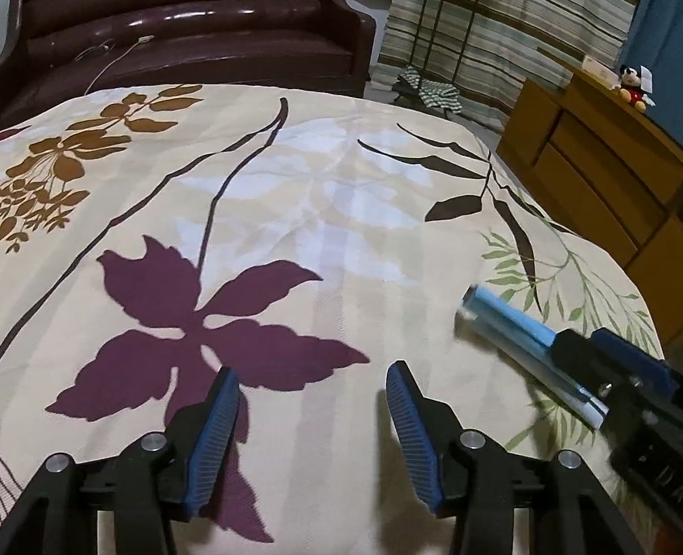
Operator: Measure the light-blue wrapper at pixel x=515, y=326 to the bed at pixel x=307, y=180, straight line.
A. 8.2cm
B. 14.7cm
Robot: B
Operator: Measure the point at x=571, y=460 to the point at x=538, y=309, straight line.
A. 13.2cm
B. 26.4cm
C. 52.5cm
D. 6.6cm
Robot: A
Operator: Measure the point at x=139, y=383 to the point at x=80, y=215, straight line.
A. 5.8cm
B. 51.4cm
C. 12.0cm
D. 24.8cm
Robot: C
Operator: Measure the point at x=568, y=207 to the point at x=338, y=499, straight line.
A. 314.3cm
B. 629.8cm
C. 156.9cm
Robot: C
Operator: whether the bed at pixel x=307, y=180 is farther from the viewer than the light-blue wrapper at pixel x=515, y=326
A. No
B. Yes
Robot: B
